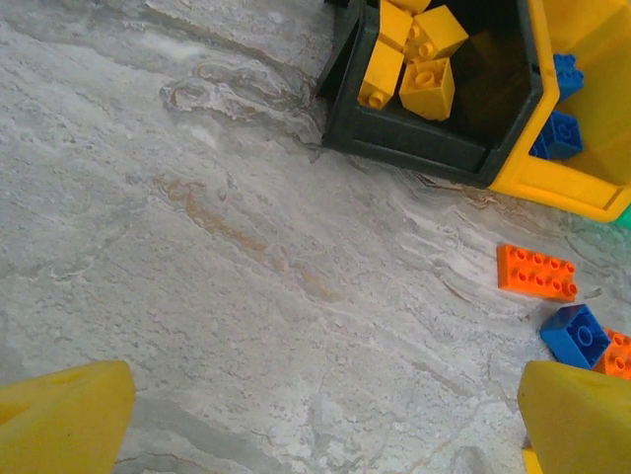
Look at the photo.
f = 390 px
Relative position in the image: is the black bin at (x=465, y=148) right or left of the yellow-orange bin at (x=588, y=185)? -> Left.
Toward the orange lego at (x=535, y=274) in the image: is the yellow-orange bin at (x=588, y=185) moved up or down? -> Down.
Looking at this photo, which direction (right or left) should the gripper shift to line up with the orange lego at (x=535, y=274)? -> Right.
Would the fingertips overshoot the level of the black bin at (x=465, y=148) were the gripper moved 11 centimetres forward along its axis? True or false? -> False.
